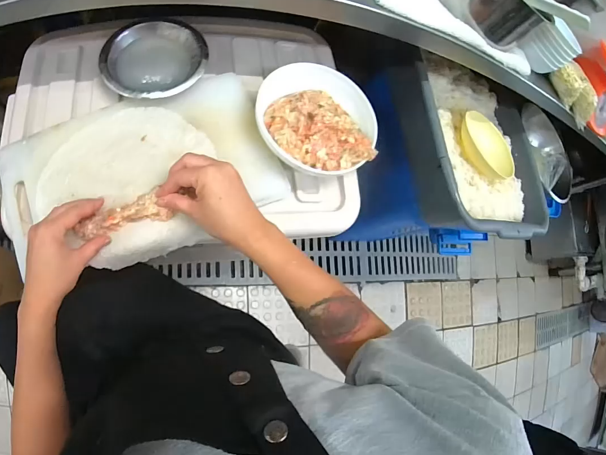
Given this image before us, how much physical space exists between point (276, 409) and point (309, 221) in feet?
1.059

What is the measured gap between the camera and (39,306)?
0.869 feet

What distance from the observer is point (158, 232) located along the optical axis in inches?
15.40

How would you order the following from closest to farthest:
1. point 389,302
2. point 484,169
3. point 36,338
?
point 36,338
point 484,169
point 389,302

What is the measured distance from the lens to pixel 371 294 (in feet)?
4.196

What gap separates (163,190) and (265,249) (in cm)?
13.8

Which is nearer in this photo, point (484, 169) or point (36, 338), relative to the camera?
point (36, 338)

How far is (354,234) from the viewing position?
4.203 ft

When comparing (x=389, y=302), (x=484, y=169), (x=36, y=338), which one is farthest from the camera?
(x=389, y=302)

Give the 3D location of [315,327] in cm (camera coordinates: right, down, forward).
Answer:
(1.6, 10.9, 37.6)

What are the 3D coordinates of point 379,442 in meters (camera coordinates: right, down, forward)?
(0.049, 0.113, 0.162)

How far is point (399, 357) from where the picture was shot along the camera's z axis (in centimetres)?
24.9

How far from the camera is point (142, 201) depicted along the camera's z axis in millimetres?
384

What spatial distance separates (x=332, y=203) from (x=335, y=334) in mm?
202

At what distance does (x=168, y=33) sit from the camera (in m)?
0.441

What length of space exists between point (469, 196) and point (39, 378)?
2.415ft

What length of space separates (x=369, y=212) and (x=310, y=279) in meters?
0.983

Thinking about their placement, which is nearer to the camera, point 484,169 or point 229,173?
point 229,173

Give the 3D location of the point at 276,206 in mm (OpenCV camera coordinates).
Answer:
(-36, -28, 476)

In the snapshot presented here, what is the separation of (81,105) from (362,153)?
401 millimetres

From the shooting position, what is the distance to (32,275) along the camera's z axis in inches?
10.59

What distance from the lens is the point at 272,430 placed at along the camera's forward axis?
17.6cm
